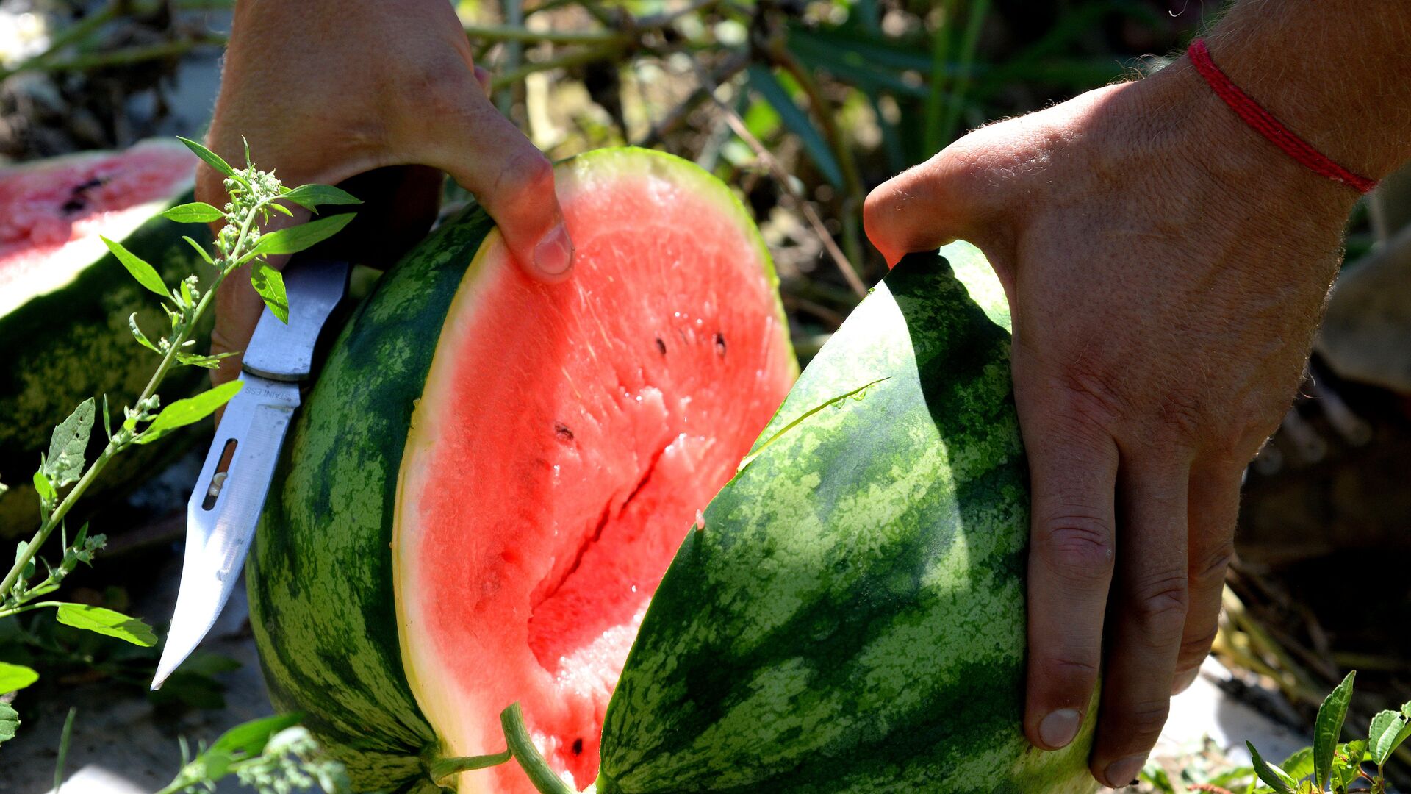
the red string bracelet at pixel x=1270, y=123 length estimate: 59 mm
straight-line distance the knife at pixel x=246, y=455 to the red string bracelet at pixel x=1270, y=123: 282 mm
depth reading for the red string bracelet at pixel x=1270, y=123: 401 mm
